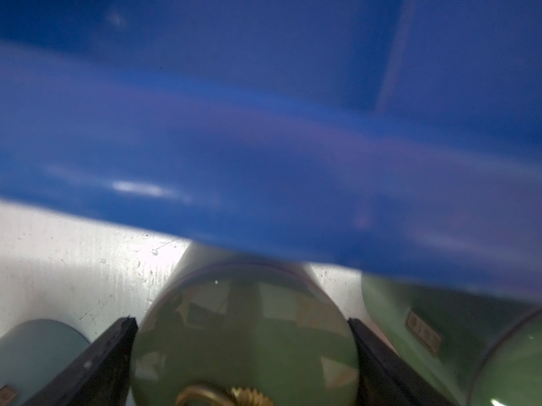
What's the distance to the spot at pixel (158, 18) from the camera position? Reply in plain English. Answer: From where the picture was taken, the spot at pixel (158, 18) is about 0.128 m away.
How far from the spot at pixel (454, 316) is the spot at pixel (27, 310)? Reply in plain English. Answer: The estimated distance from the spot at pixel (454, 316) to the spot at pixel (27, 310) is 0.260 m.
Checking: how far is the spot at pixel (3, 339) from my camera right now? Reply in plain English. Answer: Along the camera's viewing axis, the spot at pixel (3, 339) is 0.130 m out.
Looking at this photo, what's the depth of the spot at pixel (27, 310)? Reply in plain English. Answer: In this image, the depth of the spot at pixel (27, 310) is roughly 0.146 m.
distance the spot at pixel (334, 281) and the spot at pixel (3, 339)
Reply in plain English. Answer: Measured in 3D, the distance from the spot at pixel (334, 281) to the spot at pixel (3, 339) is 0.228 m.
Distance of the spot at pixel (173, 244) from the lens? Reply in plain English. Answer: From the lens, the spot at pixel (173, 244) is about 0.151 m away.
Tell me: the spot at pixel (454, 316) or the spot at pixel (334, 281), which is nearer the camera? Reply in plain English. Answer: Measured from the camera, the closer of the spot at pixel (454, 316) and the spot at pixel (334, 281) is the spot at pixel (454, 316).
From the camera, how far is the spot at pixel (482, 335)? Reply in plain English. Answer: The range from the camera to the spot at pixel (482, 335) is 0.096 m.
